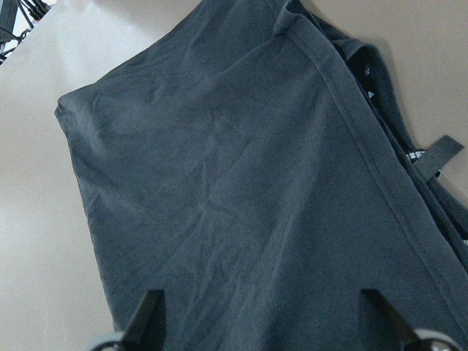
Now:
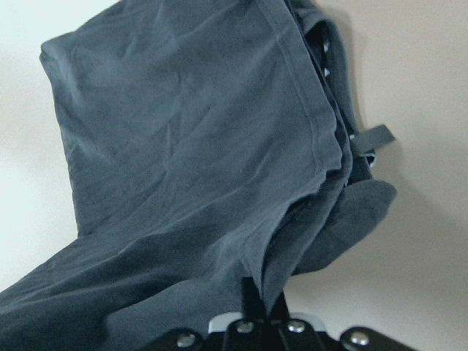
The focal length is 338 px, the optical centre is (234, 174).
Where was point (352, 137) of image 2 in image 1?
moved
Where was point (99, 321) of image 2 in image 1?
out of view
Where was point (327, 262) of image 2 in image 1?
out of view
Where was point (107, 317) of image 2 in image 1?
out of view
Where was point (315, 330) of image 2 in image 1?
on the gripper
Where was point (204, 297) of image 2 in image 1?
out of view
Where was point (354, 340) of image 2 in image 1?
on the gripper
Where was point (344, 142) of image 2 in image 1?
moved
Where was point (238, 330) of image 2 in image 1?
on the gripper
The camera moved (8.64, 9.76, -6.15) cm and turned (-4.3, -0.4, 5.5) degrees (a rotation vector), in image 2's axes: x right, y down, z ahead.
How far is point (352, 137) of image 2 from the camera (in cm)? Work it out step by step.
Same point in image 1: it moved, so can't triangulate
Depth ~ 24.8 cm
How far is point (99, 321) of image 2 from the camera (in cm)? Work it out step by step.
Same point in image 1: out of view, so can't triangulate
Depth ~ 23.0 cm
